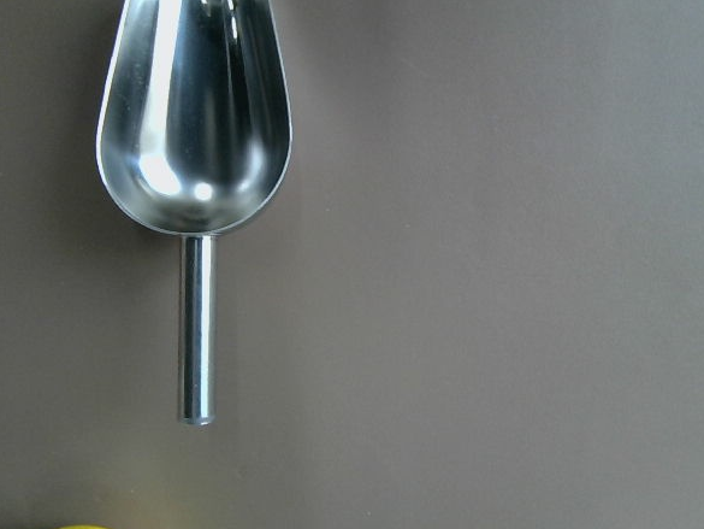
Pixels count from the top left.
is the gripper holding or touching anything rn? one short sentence No gripper fingers are clearly visible, and nothing is seen being held.
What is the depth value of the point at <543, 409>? 32.8 cm
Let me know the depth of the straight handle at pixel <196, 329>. 28.5 cm
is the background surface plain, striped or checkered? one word plain
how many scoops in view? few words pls just one
